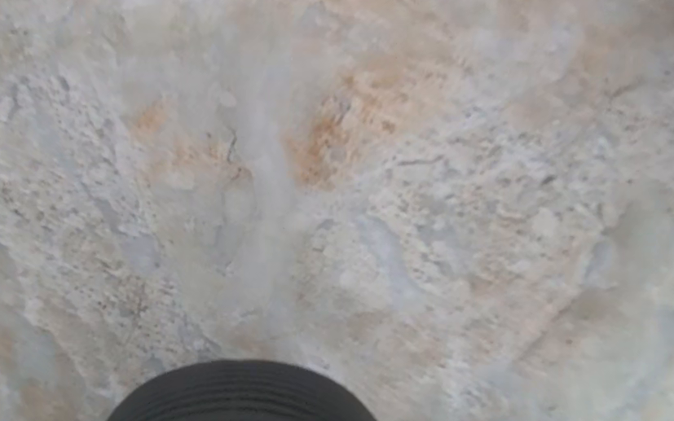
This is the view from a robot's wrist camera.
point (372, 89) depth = 12 centimeters
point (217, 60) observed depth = 11 centimeters
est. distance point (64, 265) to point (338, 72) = 7 centimeters
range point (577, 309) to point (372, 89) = 6 centimeters
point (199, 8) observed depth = 11 centimeters
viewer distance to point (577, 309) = 12 centimeters
